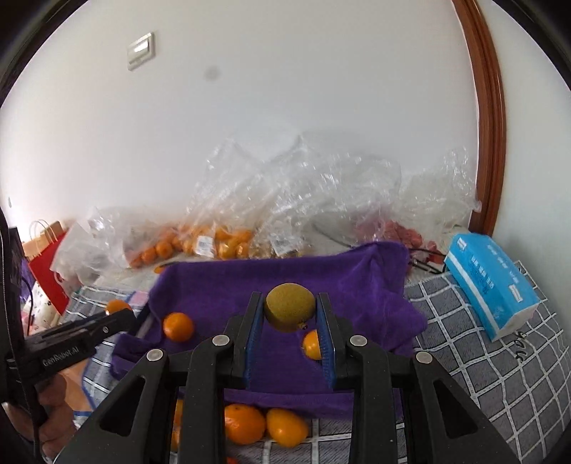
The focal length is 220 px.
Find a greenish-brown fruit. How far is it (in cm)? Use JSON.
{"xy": [290, 311], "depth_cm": 10.7}
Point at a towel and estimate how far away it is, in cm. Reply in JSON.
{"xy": [226, 291], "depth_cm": 31.9}
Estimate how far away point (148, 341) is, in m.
0.229
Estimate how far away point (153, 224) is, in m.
0.413
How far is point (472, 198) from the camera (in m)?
0.296
